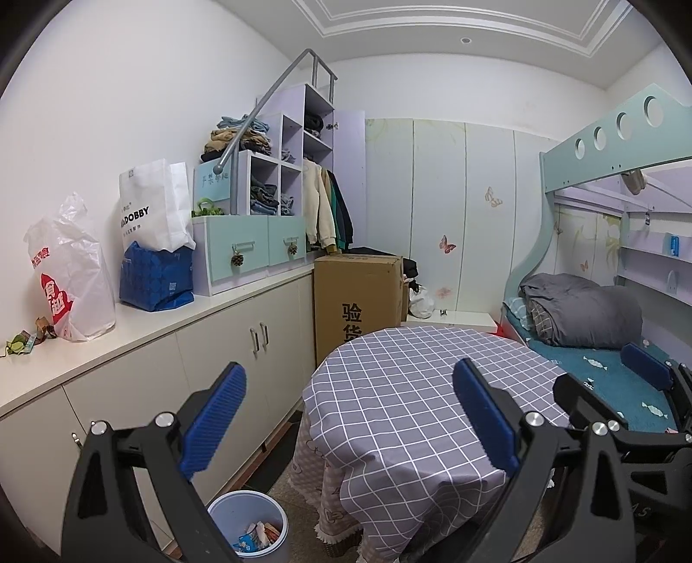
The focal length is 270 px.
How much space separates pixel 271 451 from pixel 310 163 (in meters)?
1.617

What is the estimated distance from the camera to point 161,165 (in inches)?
25.85

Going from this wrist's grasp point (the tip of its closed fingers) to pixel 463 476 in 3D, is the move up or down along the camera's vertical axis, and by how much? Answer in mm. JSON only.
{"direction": "down", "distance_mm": 213}

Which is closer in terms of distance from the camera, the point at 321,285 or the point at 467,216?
the point at 321,285

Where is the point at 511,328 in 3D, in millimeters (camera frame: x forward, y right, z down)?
(1550, 1111, 263)

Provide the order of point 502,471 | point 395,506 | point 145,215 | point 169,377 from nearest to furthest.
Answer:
point 502,471, point 395,506, point 169,377, point 145,215

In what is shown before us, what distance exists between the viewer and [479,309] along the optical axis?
1.873 meters

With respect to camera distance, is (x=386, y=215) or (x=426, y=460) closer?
(x=426, y=460)

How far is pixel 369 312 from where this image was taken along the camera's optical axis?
138.0cm

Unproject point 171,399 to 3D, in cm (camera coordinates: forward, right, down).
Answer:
(59.4, -50.5, 31.8)

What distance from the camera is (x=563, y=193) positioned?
1.425 metres

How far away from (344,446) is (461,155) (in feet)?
6.498

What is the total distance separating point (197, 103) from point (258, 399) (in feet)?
4.876

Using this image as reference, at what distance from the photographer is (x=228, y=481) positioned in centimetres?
79.3

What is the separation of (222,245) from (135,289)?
0.377m

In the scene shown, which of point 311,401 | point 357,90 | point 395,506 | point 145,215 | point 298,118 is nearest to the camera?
point 395,506

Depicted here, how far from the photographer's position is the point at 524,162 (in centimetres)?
151.4

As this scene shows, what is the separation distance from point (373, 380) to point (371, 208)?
1.638 meters

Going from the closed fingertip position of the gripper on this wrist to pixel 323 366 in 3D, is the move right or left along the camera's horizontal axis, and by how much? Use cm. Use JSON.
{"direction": "left", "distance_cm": 5.4}

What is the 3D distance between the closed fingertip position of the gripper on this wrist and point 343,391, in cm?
38.6

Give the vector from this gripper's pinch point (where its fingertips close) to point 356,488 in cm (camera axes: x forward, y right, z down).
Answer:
(18.3, 1.3, 26.0)

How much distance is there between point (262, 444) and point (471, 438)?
104.7cm

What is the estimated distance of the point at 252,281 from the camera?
1.125m

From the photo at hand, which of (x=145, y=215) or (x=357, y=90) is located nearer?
(x=145, y=215)

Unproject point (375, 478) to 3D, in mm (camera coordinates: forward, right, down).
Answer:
(305, 39, 267)

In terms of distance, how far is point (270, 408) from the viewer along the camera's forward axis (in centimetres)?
111.5

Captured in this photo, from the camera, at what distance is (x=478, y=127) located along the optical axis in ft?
5.135
